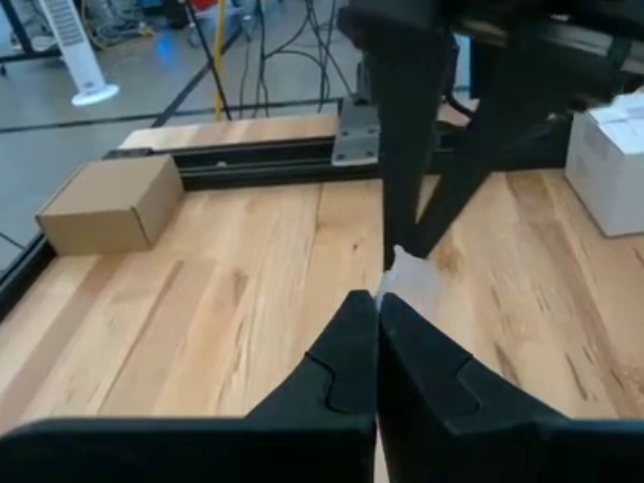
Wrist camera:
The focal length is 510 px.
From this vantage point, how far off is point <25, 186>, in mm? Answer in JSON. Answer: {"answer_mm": 2363}
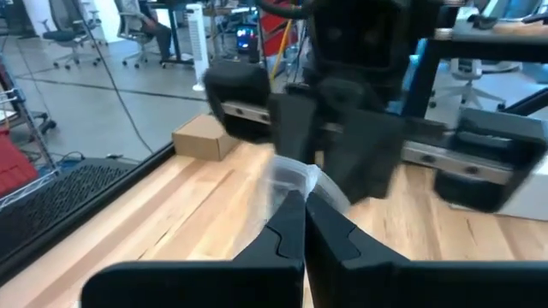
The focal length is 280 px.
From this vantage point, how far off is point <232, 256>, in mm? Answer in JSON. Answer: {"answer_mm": 359}
